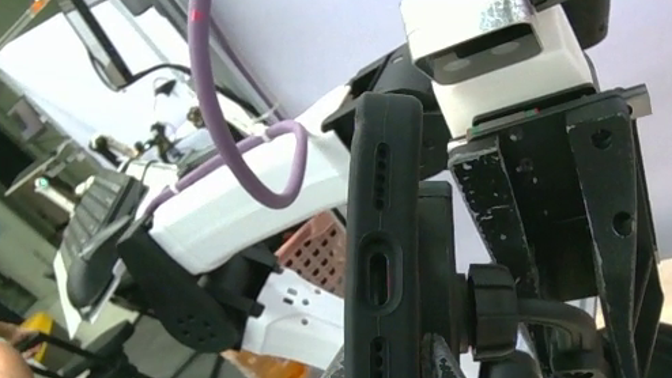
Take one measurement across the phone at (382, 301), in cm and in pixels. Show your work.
Physical size ≈ 1.3 cm
Edges: (344, 302), (419, 301)
Size in the image = √((419 − 344)² + (302 − 301)²) = 75 px
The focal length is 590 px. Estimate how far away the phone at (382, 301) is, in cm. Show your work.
Depth = focal length × physical size / size in the image = 590 × 1.3 / 75 = 10.2 cm
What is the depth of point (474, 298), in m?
0.162
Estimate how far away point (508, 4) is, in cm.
18.7
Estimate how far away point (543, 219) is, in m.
0.251
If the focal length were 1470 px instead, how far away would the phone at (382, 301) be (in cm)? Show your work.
Depth = focal length × physical size / size in the image = 1470 × 1.3 / 75 = 25.5 cm
